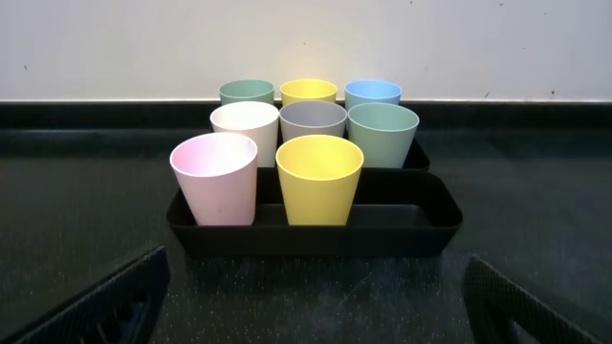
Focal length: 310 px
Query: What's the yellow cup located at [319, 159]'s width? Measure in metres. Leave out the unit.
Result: 0.06
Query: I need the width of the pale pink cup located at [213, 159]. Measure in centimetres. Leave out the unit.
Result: 7
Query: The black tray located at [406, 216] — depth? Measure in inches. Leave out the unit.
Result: 13
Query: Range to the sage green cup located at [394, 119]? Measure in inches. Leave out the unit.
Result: 15
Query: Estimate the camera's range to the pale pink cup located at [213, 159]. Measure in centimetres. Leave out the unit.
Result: 30
